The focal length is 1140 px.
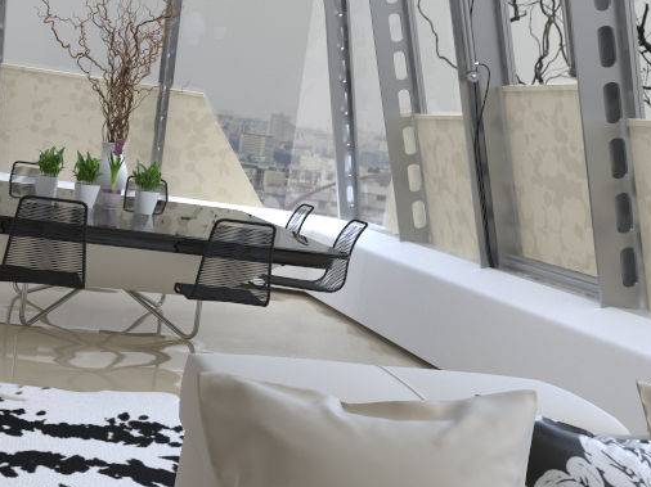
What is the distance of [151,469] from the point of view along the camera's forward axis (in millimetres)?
4498

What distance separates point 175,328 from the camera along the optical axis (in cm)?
750

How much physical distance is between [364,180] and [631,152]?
4750 millimetres

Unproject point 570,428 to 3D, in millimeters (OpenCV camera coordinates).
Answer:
(459, 347, 2143)

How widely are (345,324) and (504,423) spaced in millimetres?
7179

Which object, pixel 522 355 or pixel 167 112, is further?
pixel 167 112

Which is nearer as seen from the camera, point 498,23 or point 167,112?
point 498,23

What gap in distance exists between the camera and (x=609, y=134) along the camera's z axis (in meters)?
5.97

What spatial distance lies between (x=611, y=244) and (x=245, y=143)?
5.28 meters

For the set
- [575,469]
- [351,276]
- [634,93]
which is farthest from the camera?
[351,276]

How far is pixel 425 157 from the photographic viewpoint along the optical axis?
29.0 ft

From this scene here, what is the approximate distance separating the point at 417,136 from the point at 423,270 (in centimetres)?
151

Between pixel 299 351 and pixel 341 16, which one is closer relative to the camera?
pixel 299 351

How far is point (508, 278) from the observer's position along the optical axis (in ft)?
23.5

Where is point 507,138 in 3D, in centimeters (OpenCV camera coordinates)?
(119, -69, 740)

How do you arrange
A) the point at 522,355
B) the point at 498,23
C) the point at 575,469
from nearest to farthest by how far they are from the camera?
the point at 575,469
the point at 522,355
the point at 498,23

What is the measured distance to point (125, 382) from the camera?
19.7ft

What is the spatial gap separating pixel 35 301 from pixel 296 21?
3716 mm

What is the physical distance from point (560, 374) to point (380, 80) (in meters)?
3.57

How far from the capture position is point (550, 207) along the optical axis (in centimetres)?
699

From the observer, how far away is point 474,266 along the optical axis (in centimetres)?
766

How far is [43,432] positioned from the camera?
4.80 meters

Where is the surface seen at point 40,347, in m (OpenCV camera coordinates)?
(-1.63, 0.59, 6.57)
